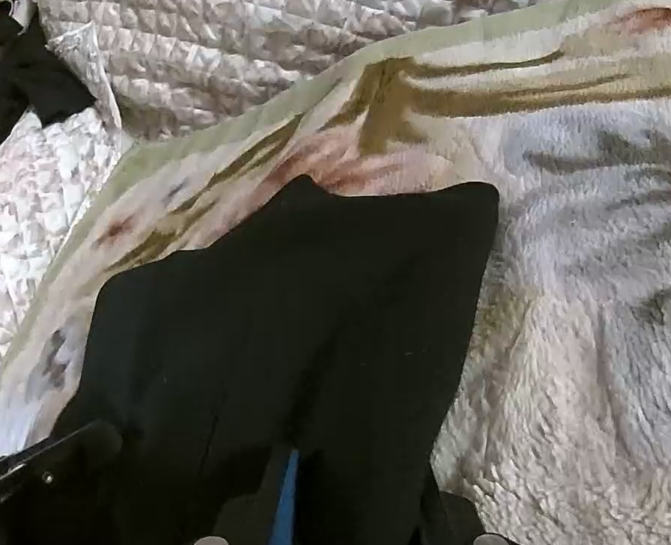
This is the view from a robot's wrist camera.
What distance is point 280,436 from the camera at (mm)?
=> 129 mm
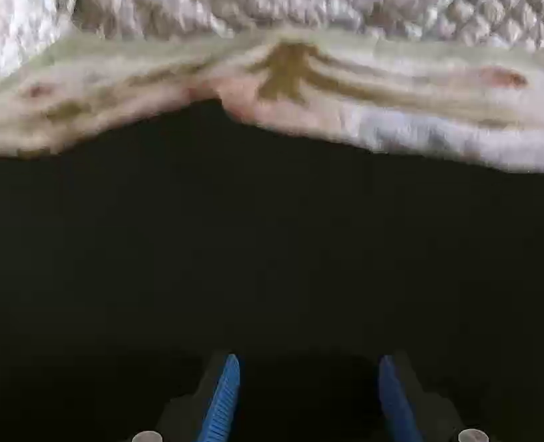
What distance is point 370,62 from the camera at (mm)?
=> 368 mm
